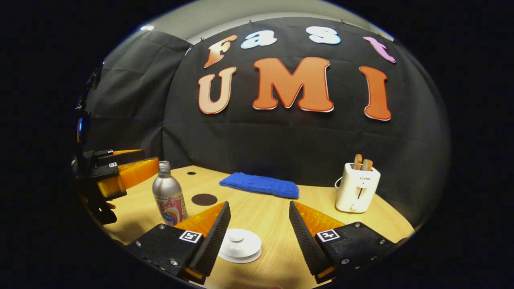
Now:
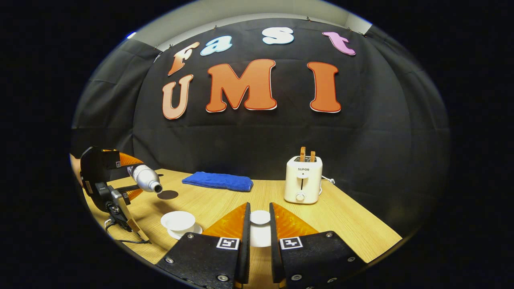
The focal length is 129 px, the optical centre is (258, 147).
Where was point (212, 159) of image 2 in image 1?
[256, 160]
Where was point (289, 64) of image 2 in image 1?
[341, 65]
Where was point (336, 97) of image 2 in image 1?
[387, 105]
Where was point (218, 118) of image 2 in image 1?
[265, 116]
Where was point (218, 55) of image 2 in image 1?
[262, 49]
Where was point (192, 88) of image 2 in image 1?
[235, 82]
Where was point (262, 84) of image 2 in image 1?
[317, 83]
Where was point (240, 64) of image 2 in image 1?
[291, 60]
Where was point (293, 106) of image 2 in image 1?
[348, 110]
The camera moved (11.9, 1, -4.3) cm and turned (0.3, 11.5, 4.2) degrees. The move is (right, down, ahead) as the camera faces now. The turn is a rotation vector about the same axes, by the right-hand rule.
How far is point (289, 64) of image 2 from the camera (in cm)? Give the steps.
Match in image 1: (341, 65)
Lens distortion: too large to triangulate
Depth: about 49.8 cm
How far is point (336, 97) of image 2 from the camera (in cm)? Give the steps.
Match in image 1: (387, 105)
Lens distortion: too large to triangulate
Depth: about 50.6 cm
